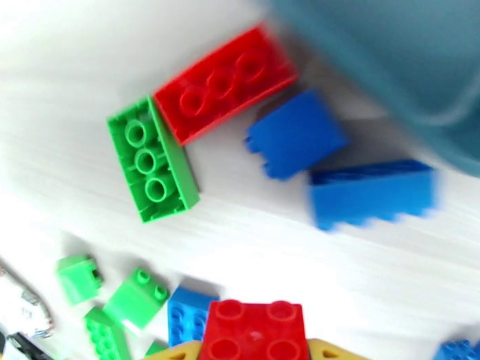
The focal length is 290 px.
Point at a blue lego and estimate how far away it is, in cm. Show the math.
Location: (300, 134)
Endpoints: (275, 109), (312, 164)
Apparent size = √((312 − 275)² + (164 − 109)²) = 66 px
Actual size ≈ 3.1 cm
Depth = focal length × actual size ÷ apparent size = 290 × 3.1 ÷ 66 = 13.6 cm
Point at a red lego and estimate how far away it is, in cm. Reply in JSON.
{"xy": [250, 68], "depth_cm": 12.1}
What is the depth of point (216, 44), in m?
0.136
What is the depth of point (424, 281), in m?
0.158
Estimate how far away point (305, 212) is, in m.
0.158
